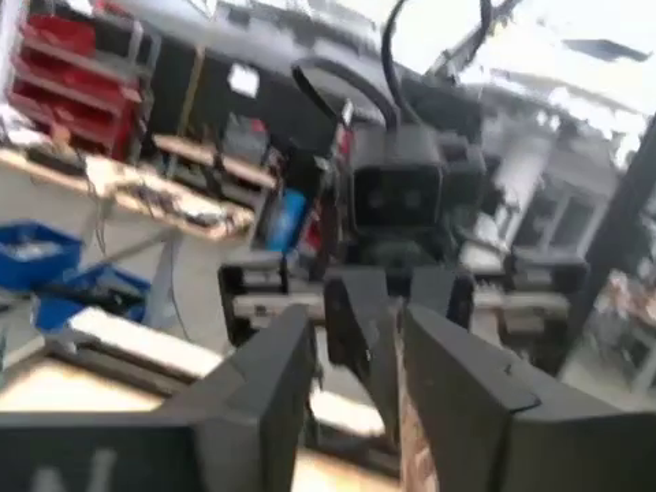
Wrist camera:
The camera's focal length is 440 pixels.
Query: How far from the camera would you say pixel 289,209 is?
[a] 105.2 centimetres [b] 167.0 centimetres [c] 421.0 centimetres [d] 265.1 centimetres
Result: [c] 421.0 centimetres
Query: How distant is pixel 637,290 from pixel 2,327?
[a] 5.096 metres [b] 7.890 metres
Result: [a] 5.096 metres
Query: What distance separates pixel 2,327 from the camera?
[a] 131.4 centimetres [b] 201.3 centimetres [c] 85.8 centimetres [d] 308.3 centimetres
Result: [b] 201.3 centimetres
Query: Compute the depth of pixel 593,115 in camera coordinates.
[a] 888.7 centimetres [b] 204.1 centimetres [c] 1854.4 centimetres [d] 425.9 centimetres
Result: [d] 425.9 centimetres
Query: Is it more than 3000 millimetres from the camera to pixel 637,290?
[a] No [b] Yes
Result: [b] Yes
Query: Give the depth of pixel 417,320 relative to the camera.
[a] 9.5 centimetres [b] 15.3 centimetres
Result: [a] 9.5 centimetres
